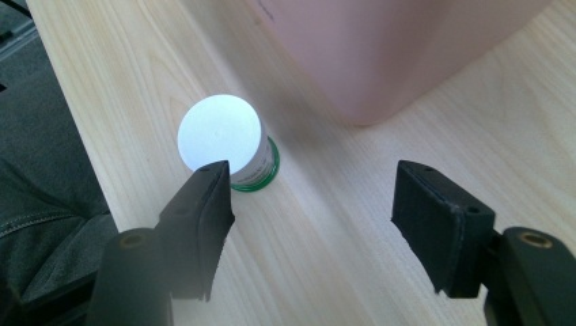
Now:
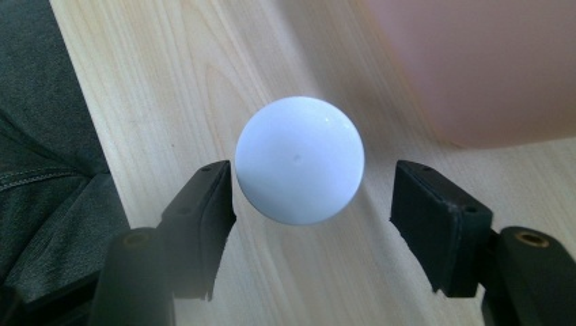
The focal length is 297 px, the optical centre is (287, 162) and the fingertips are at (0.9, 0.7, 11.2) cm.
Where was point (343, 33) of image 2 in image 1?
[266, 61]
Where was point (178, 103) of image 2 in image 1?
[151, 129]
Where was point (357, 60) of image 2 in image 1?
[279, 78]
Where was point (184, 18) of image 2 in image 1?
[152, 68]
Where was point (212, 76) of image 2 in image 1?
[174, 105]
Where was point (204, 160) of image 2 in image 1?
[173, 169]
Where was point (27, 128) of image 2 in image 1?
[34, 179]
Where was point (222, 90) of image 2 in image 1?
[182, 114]
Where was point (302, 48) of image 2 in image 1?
[238, 76]
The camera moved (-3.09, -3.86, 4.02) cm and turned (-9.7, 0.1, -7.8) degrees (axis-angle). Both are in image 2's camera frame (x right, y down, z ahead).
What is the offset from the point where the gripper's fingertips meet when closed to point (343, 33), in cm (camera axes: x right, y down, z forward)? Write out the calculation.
Match in image 1: (266, 61)
Lens distortion: small
Corrected for the turn = (266, 61) rotated by (9.7, -0.1, 7.8) degrees = (282, -1)
Parallax in x = 282 - 343 = -61 px
Pixels from centre = 282 - 287 = -5 px
Depth = (focal length × move right - pixels from centre × move ahead) / parallax = (297 × (-3.09) - (-5) × 4.02) / (-61) = (-917.73 - (-20.1)) / (-61) = -897.63 / (-61) = 14.7 cm
Right of the camera = (x - centre x) × depth / focal length = (343 - 287) × 14.7 / 297 = 2.8 cm
Down from the camera = (y - centre y) × depth / focal length = (33 - 162) × 14.7 / 297 = -6.4 cm
Offset = (right, down, depth) - fingertips = (2.8, -6.4, 14.7) - (0.9, 0.7, 11.2) = (1.9, -7.1, 3.5) cm
If I closed now, would that point be between the fingertips? no
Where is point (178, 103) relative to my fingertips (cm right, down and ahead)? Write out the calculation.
Match in image 1: (151, 129)
Lens distortion: small
Corrected for the turn = (151, 129) rotated by (9.7, -0.1, 7.8) degrees = (154, 57)
Parallax in y = 57 - 103 = -46 px
Pixels from centre = 57 - 162 = -105 px
Depth = (focal length × move down - pixels from centre × move ahead) / parallax = (297 × (-3.86) - (-105) × 4.02) / (-46) = (-1146.42 - (-422.1)) / (-46) = -724.32 / (-46) = 15.7 cm
Right of the camera = (x - centre x) × depth / focal length = (178 - 287) × 15.7 / 297 = -5.8 cm
Down from the camera = (y - centre y) × depth / focal length = (103 - 162) × 15.7 / 297 = -3.1 cm
Offset = (right, down, depth) - fingertips = (-5.8, -3.1, 15.7) - (0.9, 0.7, 11.2) = (-6.7, -3.8, 4.5) cm
If I closed now, would that point be between the fingertips? no
